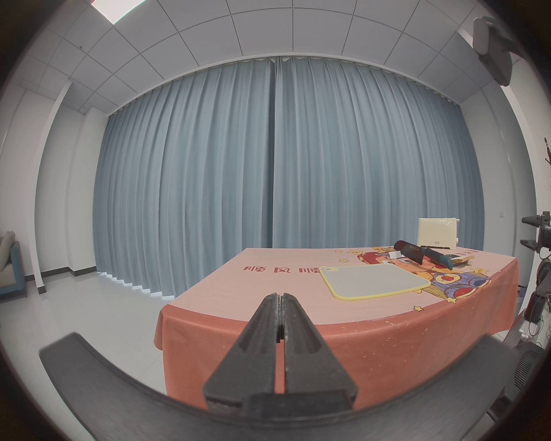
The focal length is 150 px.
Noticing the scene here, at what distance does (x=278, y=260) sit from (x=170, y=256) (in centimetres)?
133.7

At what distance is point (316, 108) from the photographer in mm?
1174

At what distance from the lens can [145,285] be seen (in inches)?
53.51

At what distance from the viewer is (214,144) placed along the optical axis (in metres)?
1.276

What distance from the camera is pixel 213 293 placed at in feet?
0.900

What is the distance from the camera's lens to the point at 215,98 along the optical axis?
1.247 metres

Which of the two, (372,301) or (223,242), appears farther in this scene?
(223,242)

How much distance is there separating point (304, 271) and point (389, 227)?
1215mm

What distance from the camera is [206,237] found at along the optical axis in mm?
1276

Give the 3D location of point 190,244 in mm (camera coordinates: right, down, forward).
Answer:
(-796, 232, 1293)

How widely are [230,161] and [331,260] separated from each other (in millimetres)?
1162

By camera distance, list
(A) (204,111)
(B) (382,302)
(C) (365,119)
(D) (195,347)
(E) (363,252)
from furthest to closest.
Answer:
1. (A) (204,111)
2. (C) (365,119)
3. (E) (363,252)
4. (B) (382,302)
5. (D) (195,347)

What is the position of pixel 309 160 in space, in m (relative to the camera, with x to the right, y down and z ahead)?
(0.295, -0.510, 1.208)

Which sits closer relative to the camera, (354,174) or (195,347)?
(195,347)

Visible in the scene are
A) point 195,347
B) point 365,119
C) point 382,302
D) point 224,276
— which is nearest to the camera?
point 195,347

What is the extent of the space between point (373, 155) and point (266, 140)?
991mm

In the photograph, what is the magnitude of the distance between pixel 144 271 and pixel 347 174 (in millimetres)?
2398

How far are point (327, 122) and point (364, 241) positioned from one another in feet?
3.711

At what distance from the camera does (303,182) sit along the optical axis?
46.93 inches

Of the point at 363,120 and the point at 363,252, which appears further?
the point at 363,120

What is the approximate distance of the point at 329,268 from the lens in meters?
0.412

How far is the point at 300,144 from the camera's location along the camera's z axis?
117.5 cm

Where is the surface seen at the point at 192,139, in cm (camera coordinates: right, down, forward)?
(-83.2, -81.6, 127.9)
